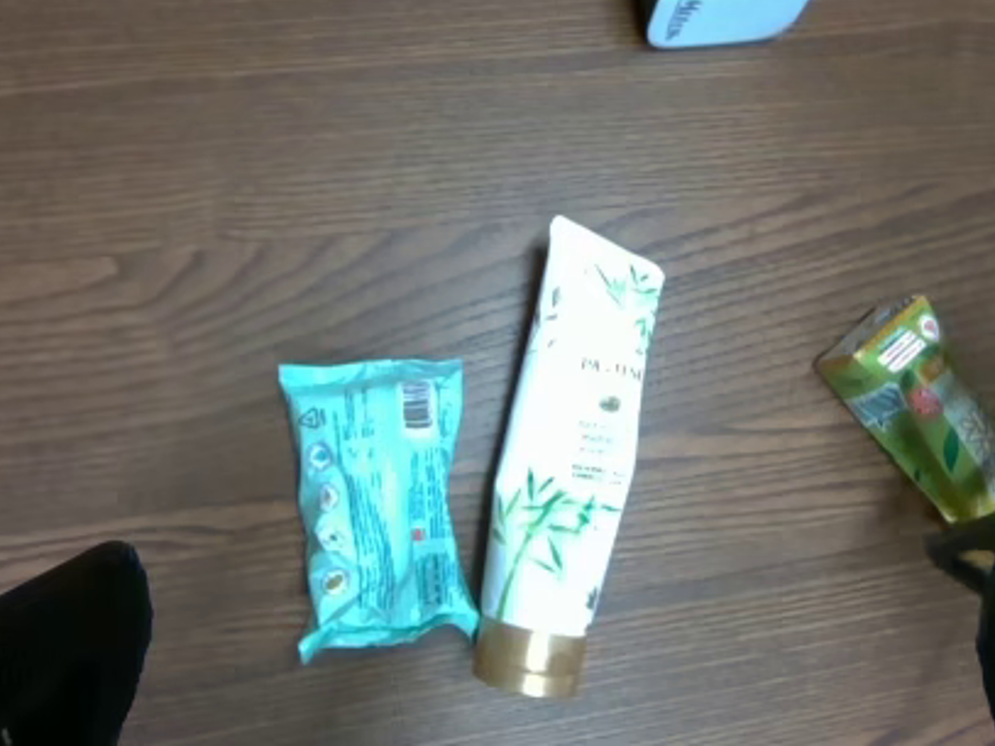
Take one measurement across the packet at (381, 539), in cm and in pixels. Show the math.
Real span ~ 12.7 cm
Edge pixels: (369, 362), (389, 645)
Span in pixels = sqrt((389 - 369)**2 + (645 - 362)**2) = 284 px
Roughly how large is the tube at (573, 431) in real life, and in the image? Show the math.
Real span ~ 20.3 cm
Edge pixels: (517, 690), (614, 246)
Span in pixels = sqrt((614 - 517)**2 + (690 - 246)**2) = 454 px
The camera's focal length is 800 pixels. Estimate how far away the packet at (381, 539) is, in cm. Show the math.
Depth = focal length * real span / span in pixels = 800 * 12.7 / 284 = 35.8 cm
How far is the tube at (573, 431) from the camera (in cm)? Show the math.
Depth = focal length * real span / span in pixels = 800 * 20.3 / 454 = 35.8 cm
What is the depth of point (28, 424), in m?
0.357
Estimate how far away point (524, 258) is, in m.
0.412
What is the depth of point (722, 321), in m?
0.424
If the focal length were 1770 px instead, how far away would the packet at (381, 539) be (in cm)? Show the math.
Depth = focal length * real span / span in pixels = 1770 * 12.7 / 284 = 79.2 cm
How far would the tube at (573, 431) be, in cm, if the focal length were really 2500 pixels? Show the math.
Depth = focal length * real span / span in pixels = 2500 * 20.3 / 454 = 111.8 cm
